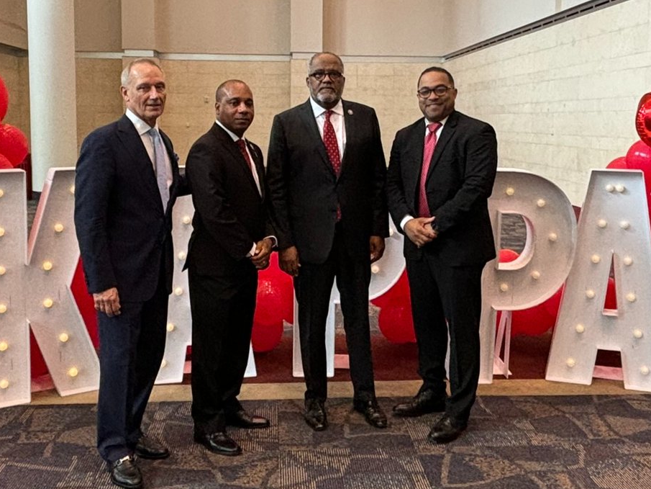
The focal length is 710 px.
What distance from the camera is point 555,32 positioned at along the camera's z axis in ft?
33.2

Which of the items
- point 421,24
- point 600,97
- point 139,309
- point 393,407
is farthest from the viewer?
point 421,24

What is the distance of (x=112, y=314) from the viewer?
2629 millimetres

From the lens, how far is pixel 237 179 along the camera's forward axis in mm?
2946

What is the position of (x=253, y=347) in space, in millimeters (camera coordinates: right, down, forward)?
(-431, 616, 4273)

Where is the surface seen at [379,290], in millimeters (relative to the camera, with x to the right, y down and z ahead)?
(311, 265, 4100)

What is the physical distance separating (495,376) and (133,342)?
7.09 feet

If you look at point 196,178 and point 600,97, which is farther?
point 600,97

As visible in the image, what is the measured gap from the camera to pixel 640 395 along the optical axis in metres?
3.67

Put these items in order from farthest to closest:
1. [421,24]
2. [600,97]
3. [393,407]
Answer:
[421,24]
[600,97]
[393,407]

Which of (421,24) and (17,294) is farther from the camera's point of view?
(421,24)

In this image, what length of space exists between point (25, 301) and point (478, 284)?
2.21m

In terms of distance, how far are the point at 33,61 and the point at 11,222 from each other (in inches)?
304

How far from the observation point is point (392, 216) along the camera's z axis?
324 centimetres

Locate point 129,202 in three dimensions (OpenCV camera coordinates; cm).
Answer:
(-73, -16, 265)

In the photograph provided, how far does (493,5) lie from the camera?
12.7 meters

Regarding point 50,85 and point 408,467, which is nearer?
point 408,467

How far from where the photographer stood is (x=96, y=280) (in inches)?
101

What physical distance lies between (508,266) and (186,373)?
6.19ft

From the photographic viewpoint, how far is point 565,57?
983 centimetres

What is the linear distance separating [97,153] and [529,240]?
7.86ft

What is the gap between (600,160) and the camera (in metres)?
8.90

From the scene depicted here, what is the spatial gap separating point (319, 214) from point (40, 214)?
4.83ft
